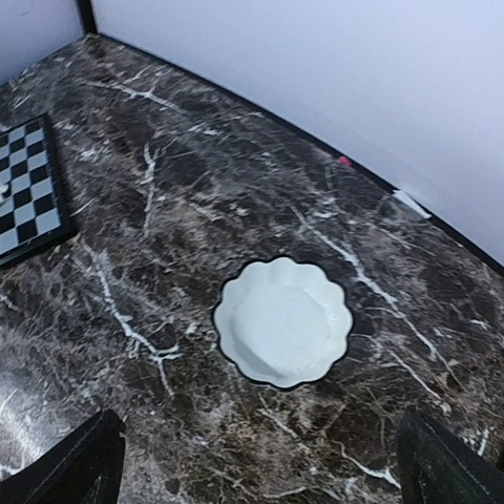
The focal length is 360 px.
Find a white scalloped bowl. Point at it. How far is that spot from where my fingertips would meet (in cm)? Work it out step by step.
Where the fingertips would meet: at (260, 435), depth ≈ 9.4 cm
White scalloped bowl: at (284, 319), depth ≈ 38.3 cm
Ahead = object depth − fingertip depth = 38.3 − 9.4 = 28.9 cm
Right of the fingertips ≈ 2.7 cm
Down from the fingertips ≈ 2.0 cm
Straight-line distance = √(ahead² + right² + down²) = √(28.9² + 2.7² + 2.0²) = 29.1 cm
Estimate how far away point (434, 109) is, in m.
0.391
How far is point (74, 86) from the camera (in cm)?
59.0
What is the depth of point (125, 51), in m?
0.654
